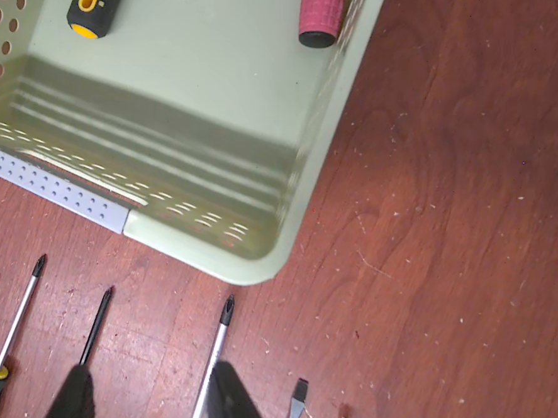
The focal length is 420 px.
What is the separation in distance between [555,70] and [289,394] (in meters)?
0.205

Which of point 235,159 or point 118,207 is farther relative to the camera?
point 235,159

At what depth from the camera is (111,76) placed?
0.248m

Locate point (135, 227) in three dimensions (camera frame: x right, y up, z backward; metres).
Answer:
(-0.060, -0.008, -0.171)

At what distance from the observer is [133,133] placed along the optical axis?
0.818ft

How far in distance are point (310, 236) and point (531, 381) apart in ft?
0.378

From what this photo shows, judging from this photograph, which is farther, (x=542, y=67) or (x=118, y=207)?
(x=542, y=67)

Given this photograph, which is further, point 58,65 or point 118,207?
point 58,65

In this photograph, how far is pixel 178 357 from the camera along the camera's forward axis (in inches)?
10.13

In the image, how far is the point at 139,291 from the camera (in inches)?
10.10

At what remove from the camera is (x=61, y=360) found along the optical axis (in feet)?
0.853

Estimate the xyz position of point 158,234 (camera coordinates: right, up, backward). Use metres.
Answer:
(-0.050, -0.010, -0.170)

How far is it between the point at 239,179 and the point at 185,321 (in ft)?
0.280

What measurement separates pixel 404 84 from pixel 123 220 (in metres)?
0.164

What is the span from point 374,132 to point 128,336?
0.182m

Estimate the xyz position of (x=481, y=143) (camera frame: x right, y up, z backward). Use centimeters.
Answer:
(9.7, 3.3, -24.8)

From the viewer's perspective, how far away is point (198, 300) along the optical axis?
0.256 meters

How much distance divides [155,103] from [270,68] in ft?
0.236

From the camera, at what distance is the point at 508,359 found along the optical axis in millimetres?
253

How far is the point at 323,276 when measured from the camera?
0.829 feet

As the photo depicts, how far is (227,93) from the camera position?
0.247 metres
